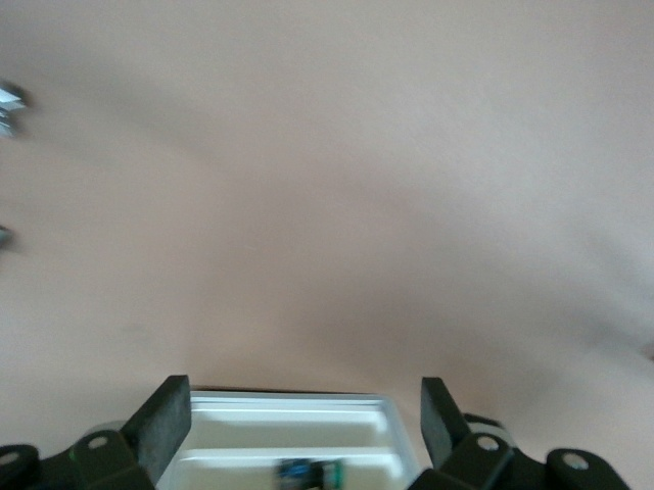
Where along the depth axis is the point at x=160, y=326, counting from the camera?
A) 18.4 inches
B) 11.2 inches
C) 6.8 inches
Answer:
A
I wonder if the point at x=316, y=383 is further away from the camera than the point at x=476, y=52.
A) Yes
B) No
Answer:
A
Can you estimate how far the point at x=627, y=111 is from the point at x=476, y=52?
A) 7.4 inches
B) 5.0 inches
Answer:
A
